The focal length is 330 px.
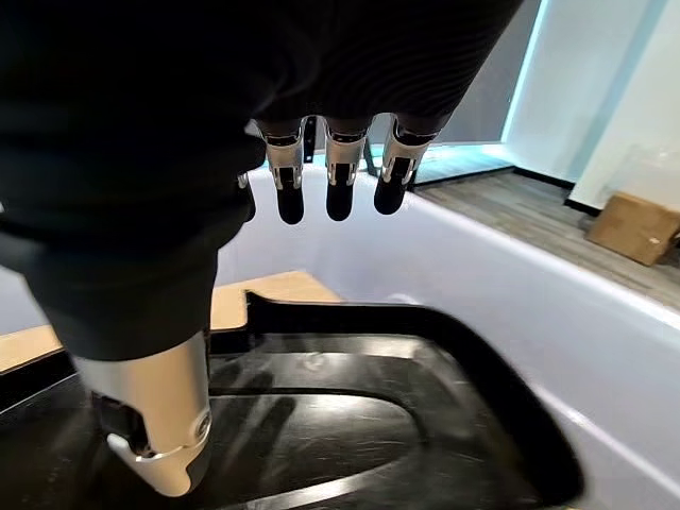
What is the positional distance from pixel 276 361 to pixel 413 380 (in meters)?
0.086

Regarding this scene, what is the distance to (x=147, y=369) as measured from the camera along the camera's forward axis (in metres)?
0.069

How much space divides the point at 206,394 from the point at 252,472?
0.093 m

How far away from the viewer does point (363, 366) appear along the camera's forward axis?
213 mm

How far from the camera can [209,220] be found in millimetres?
60

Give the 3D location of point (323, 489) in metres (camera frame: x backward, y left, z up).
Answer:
(-0.153, 0.000, -0.099)

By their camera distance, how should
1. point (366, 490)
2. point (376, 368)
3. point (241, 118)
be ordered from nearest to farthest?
point (241, 118)
point (366, 490)
point (376, 368)

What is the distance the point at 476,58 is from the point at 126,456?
0.120 metres

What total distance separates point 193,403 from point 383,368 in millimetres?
152

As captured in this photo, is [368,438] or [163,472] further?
[368,438]

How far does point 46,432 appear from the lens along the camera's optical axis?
6.44 inches

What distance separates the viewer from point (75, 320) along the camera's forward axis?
0.059 m

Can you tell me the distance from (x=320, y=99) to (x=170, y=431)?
0.086 m

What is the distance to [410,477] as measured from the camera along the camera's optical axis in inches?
6.38

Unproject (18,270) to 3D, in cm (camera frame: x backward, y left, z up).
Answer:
(-5.3, 4.9, 0.0)

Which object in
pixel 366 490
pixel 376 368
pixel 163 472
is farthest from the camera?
pixel 376 368

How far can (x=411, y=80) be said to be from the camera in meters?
0.075

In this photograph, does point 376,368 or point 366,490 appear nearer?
point 366,490

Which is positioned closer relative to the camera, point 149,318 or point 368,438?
point 149,318

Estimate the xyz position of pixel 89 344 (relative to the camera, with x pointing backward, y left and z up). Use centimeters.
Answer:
(-6.3, 4.4, -1.4)

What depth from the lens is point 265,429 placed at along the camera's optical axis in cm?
17.3

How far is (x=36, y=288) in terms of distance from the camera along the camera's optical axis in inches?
2.16

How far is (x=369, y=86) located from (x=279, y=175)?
0.287 feet
